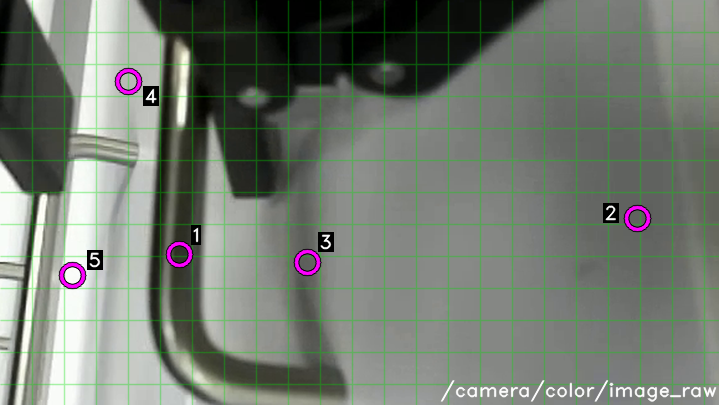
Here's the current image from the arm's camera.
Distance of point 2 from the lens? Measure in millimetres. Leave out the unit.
88
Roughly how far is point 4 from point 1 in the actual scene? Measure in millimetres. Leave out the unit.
209
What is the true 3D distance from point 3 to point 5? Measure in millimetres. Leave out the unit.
181
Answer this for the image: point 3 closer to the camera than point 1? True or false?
False.
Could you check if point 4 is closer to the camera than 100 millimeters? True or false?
False.
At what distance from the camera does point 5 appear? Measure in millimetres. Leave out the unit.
310
